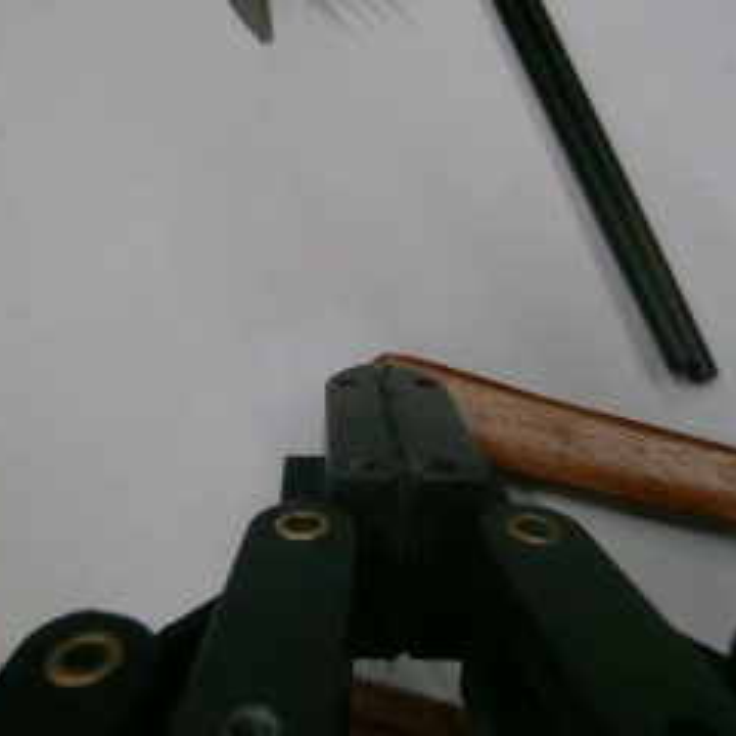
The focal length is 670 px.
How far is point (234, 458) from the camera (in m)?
0.121
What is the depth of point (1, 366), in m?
0.139
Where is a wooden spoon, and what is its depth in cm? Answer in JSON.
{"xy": [706, 467], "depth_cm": 10.3}
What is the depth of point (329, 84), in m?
0.162
